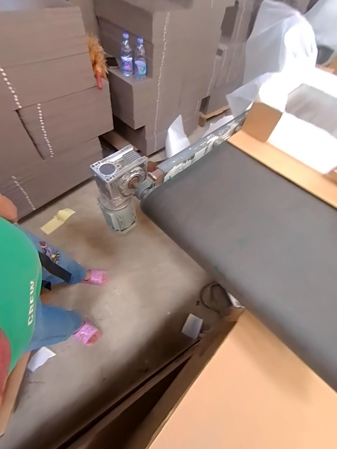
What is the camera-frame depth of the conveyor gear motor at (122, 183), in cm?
88.3
